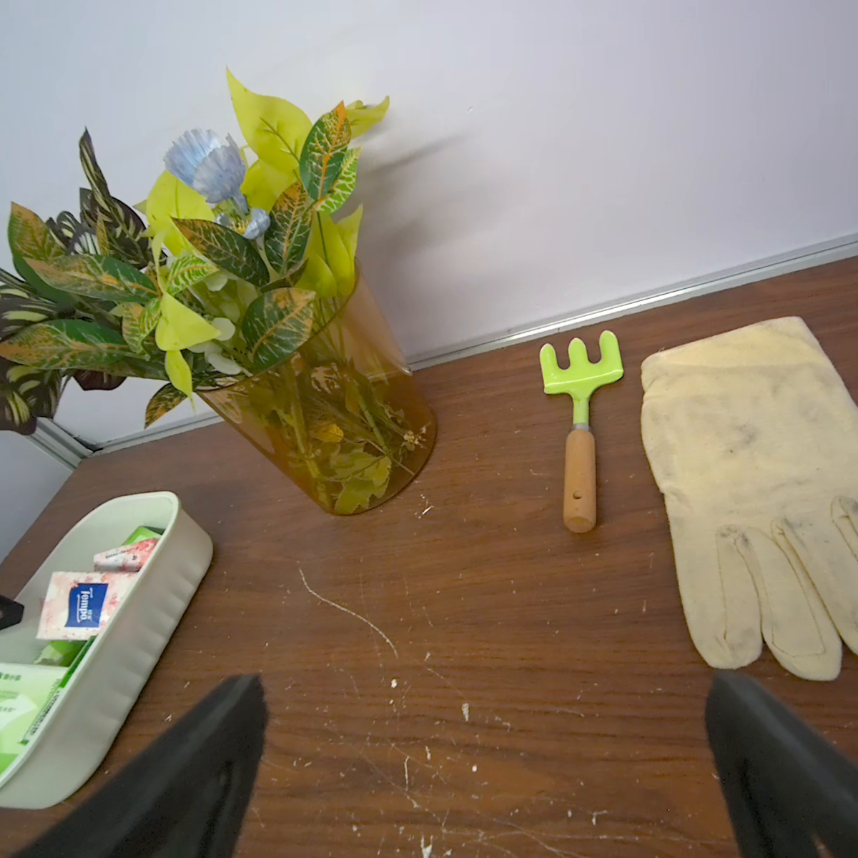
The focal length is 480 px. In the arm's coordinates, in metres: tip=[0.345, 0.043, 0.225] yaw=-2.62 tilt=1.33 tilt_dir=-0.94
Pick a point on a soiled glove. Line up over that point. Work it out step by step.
Soiled glove: pixel (781, 491)
Spot straight below the gripper: below the picture
Gap right in the picture ≈ 0.129 m
Gap up in the picture ≈ 0.169 m
Picture right, in the arm's axes = (cos(yaw), sin(yaw)) = (cos(-2.62), sin(-2.62)) = (-0.867, -0.498)
Picture up, in the arm's axes = (-sin(yaw), cos(yaw)) = (0.498, -0.867)
Move = gap right * picture right + gap up * picture up = 0.129 * (-0.867, -0.498) + 0.169 * (0.498, -0.867) = (-0.028, -0.211) m
Target = tip + move = (0.345, 0.043) + (-0.028, -0.211) = (0.317, -0.168) m
Distance to move = sqrt((-0.028)^2 + (-0.211)^2) = 0.213 m
Lined up to begin with (within 0.02 m)? 0.213 >= 0.02, so no
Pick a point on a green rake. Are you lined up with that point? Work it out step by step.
Green rake: pixel (581, 416)
Spot straight below the gripper: below the picture
Gap right in the picture ≈ 0.023 m
Gap up in the picture ≈ 0.282 m
Picture right, in the arm's axes = (cos(yaw), sin(yaw)) = (cos(-2.62), sin(-2.62)) = (-0.867, -0.498)
Picture up, in the arm's axes = (-sin(yaw), cos(yaw)) = (0.498, -0.867)
Move = gap right * picture right + gap up * picture up = 0.023 * (-0.867, -0.498) + 0.282 * (0.498, -0.867) = (0.120, -0.256) m
Target = tip + move = (0.345, 0.043) + (0.120, -0.256) = (0.465, -0.213) m
Distance to move = sqrt(0.120^2 + (-0.256)^2) = 0.283 m
Lined up (within 0.02 m)? 0.283 >= 0.02, so no
